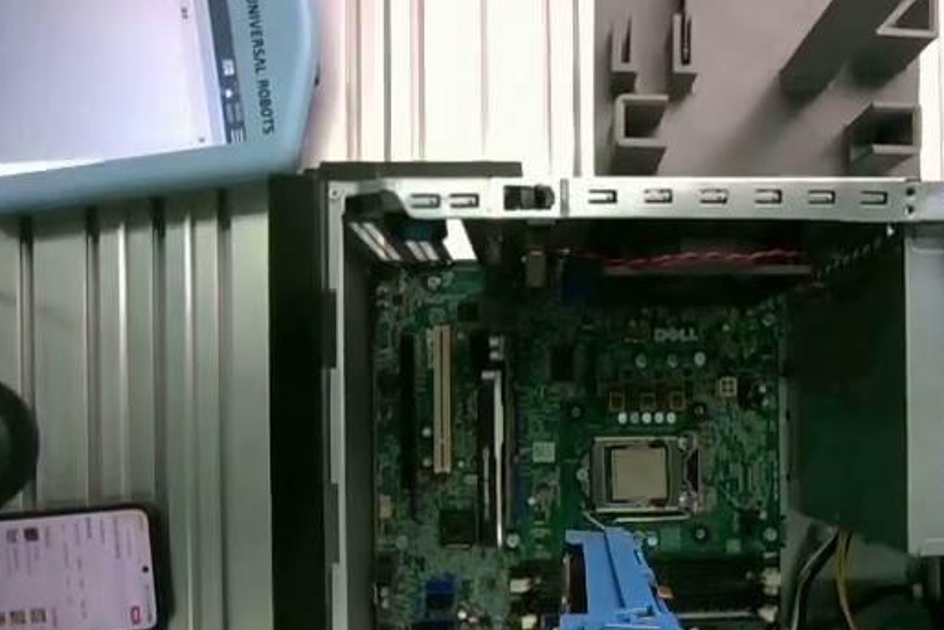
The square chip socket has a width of 45 mm.
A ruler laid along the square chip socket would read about 66 mm.
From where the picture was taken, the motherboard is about 439 mm away.
